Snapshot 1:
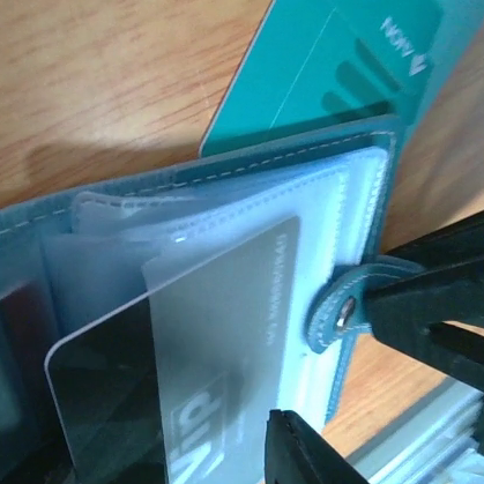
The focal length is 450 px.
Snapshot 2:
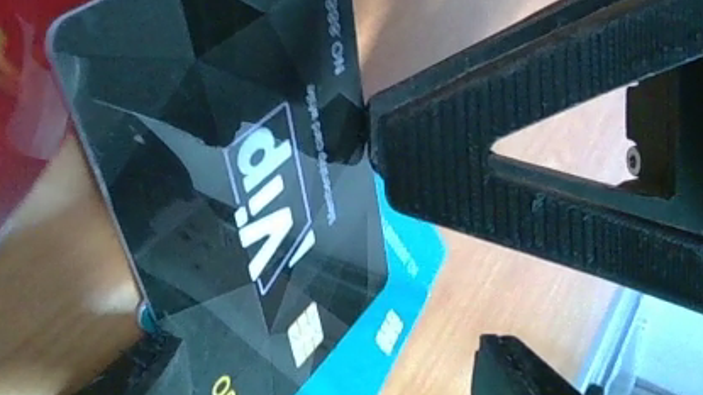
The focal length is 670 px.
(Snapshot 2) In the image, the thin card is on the left.
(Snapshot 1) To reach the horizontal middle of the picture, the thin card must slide right.
